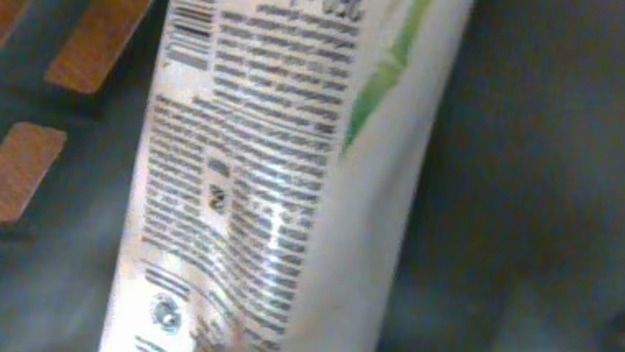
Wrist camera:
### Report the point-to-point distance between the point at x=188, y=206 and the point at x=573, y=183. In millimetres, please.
73

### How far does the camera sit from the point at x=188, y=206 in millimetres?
94

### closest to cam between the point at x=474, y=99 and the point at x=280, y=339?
point at x=280, y=339

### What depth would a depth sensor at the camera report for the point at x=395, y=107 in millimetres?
80

